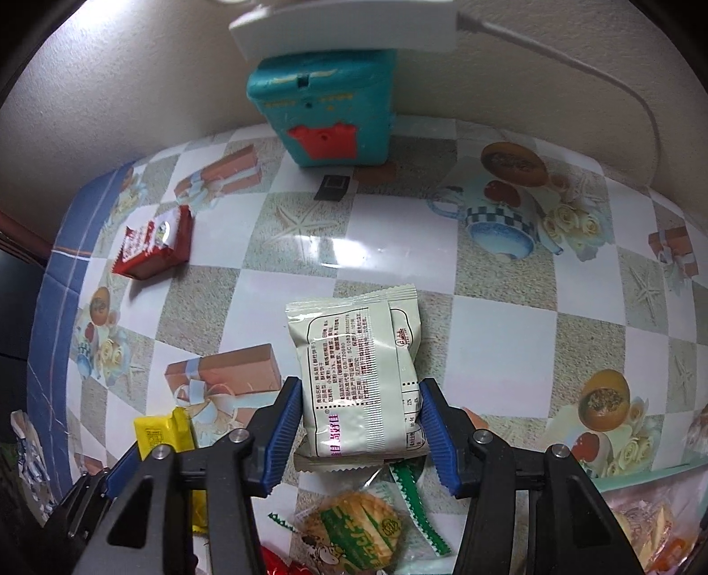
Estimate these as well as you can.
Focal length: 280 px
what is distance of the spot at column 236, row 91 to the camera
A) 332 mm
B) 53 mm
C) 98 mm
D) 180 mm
D)
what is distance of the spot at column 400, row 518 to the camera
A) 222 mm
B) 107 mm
B)
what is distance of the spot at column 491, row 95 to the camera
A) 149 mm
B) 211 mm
A)
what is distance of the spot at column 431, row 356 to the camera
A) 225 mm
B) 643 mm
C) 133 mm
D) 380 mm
C)
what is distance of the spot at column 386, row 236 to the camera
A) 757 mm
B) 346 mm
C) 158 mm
C)
